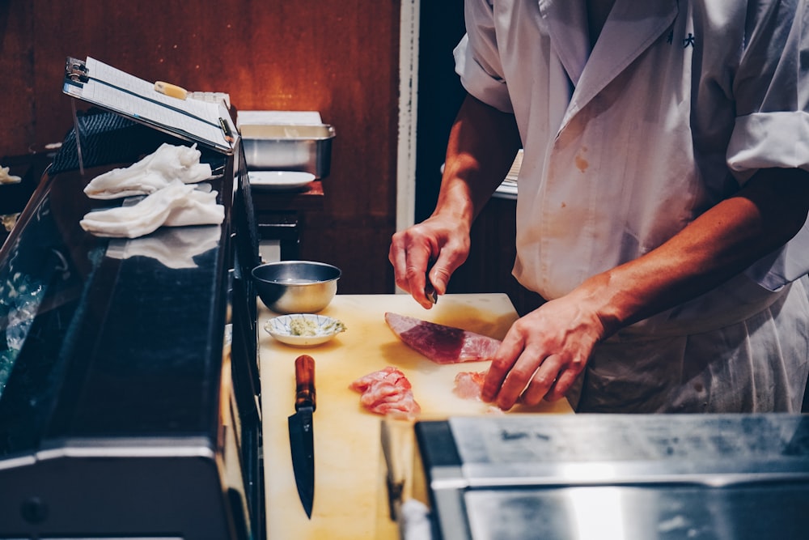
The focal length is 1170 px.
* **distance from camera to the paper on clipboard located at <150, 104> (meters):** 1.9
* **the red raw fish slice located at <442, 340> distance from viewpoint (meters):** 1.8
* **deeper of the white cloth located at <157, 212> and the stainless steel bowl located at <296, 285>:** stainless steel bowl
